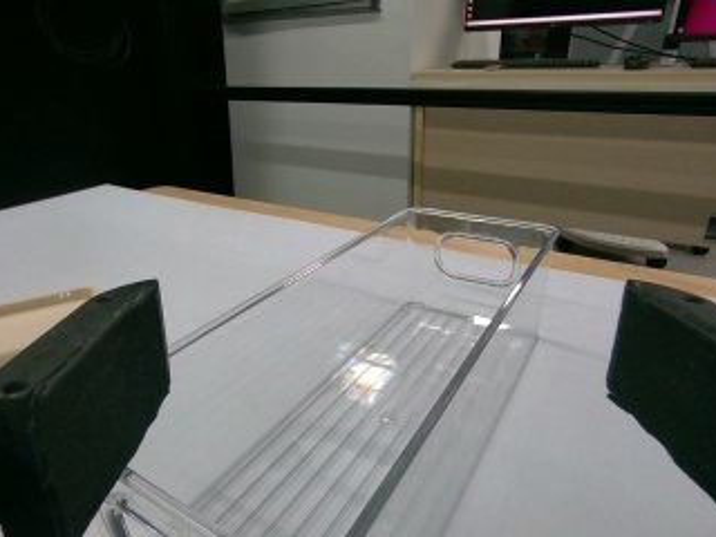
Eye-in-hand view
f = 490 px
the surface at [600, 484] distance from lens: 8.1 in
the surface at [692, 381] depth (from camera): 2.9 in
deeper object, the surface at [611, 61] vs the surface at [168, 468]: the surface at [611, 61]
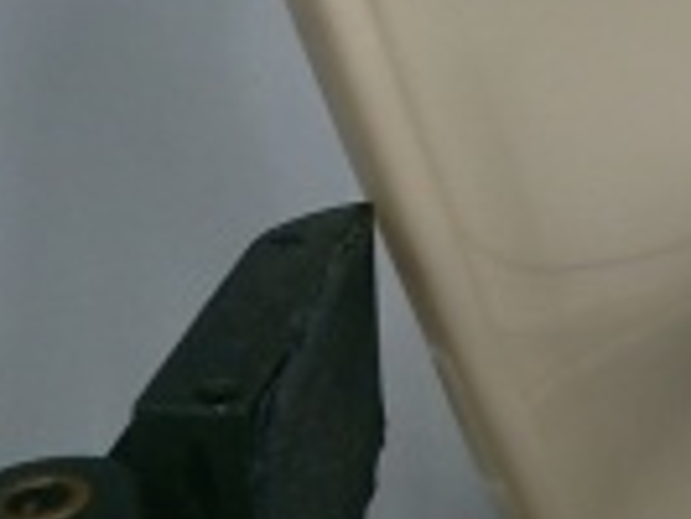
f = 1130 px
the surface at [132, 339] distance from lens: 7.0 in
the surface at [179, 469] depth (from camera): 2.8 in
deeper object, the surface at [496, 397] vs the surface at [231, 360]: the surface at [496, 397]
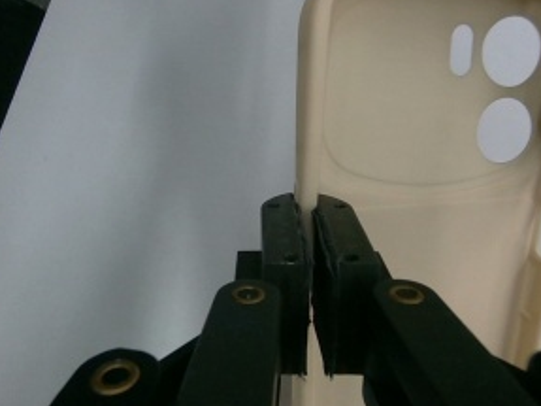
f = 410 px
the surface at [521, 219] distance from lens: 4.9 in
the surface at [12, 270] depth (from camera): 5.1 in
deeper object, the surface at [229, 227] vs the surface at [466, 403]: the surface at [229, 227]
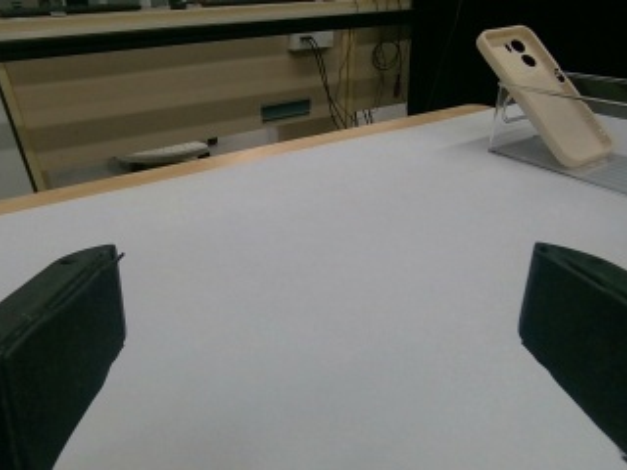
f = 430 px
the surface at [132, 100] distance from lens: 51.6 in
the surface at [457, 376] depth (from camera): 8.2 in
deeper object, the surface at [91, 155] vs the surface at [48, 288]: the surface at [91, 155]
